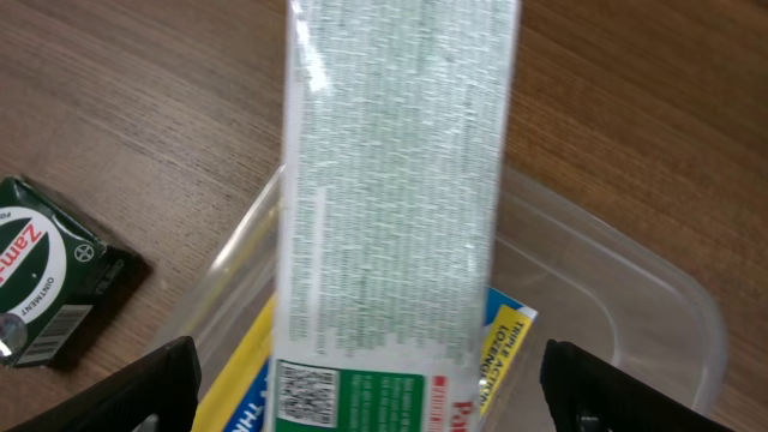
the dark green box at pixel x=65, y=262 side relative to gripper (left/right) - left
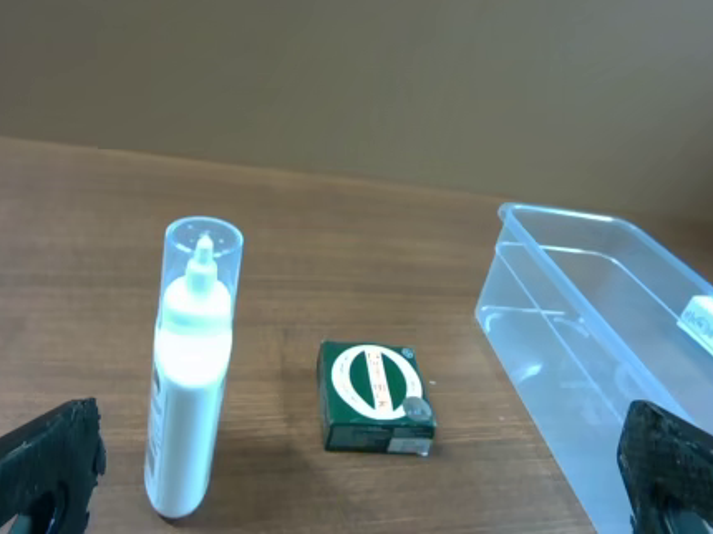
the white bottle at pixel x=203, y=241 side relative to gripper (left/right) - left
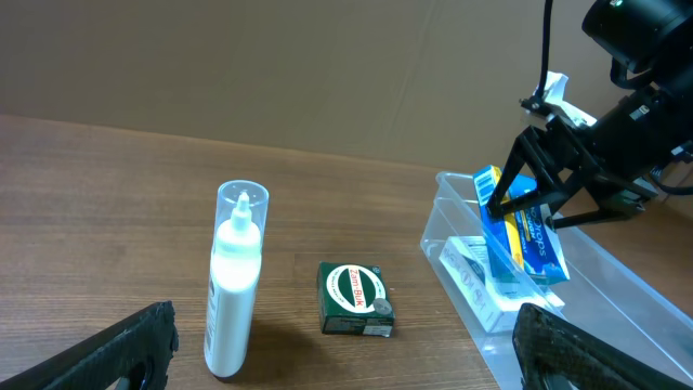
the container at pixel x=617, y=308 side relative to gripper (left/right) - right
